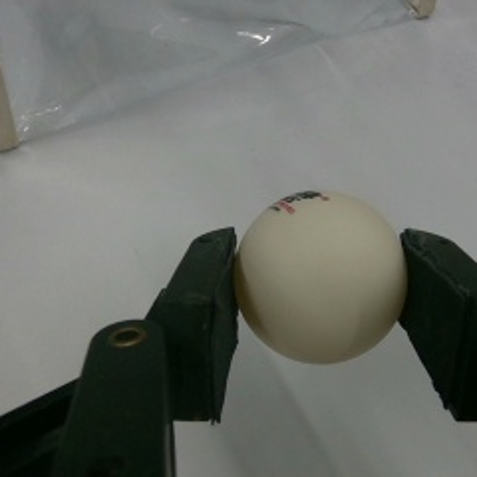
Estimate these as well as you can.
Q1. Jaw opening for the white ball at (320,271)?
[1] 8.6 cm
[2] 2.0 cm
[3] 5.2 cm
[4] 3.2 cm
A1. [4] 3.2 cm

